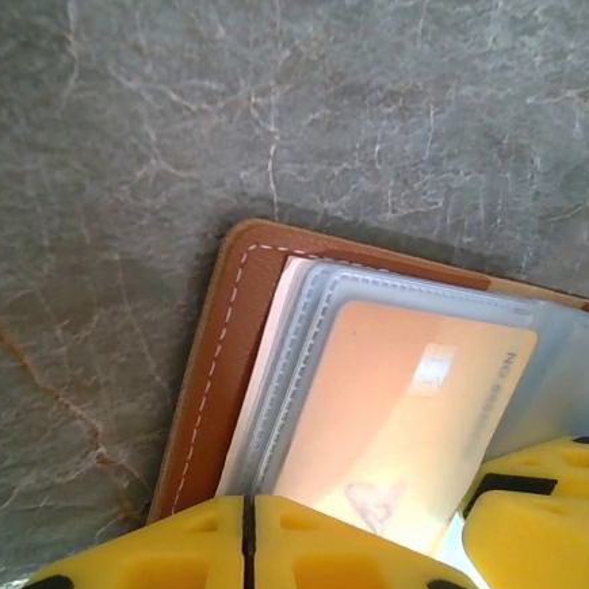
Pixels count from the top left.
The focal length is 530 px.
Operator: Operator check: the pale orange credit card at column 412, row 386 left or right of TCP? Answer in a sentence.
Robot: To grasp the pale orange credit card at column 412, row 386, the jaws have to slide right.
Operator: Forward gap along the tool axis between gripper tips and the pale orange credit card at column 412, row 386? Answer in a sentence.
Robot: Looking down the gripper's axis, the fingertips are behind the pale orange credit card at column 412, row 386 by 1.6 cm.
